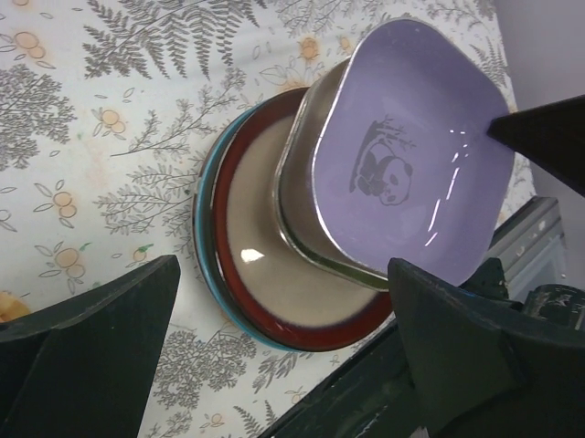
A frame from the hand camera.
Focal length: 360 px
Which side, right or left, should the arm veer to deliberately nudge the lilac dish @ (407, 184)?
Right.
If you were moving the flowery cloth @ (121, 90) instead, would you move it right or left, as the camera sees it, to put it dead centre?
Right.
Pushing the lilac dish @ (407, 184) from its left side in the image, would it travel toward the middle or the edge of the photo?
The edge.
